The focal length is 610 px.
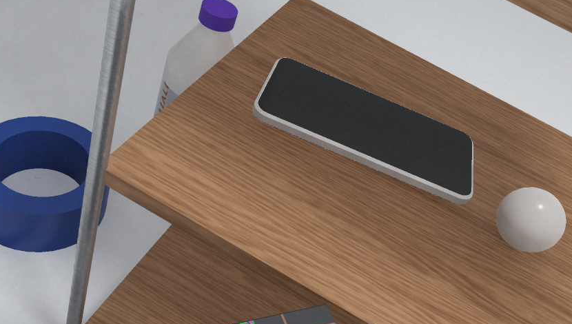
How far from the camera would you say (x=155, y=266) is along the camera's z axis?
1.664 ft

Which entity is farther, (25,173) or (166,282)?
(25,173)

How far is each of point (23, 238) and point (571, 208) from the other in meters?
0.415

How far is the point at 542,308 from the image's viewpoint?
350mm

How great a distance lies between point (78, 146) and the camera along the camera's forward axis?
530 millimetres

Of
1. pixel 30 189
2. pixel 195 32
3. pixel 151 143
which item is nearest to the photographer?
pixel 151 143

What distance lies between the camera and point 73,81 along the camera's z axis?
0.653 meters

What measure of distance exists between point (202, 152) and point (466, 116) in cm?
22.8

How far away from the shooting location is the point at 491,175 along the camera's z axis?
1.406 ft

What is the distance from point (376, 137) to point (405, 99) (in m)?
0.075

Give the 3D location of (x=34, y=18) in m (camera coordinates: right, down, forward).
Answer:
(-0.294, -0.167, 0.707)

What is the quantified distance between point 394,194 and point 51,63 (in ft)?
1.472

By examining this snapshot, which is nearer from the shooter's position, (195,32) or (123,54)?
(123,54)

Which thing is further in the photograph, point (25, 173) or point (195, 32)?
point (25, 173)

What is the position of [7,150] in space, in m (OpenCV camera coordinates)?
(-0.237, -0.010, 0.515)

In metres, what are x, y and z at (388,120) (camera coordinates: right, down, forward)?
(0.071, -0.028, 0.421)

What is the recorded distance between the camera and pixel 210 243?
0.319 metres

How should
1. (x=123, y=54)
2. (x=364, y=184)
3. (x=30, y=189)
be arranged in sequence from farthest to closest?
(x=30, y=189)
(x=364, y=184)
(x=123, y=54)

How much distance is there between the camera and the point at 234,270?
0.530m

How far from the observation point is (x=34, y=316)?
0.456 metres

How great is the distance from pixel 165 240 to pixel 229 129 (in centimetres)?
19.1

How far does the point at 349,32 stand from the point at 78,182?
0.279m

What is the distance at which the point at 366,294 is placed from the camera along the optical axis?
317mm
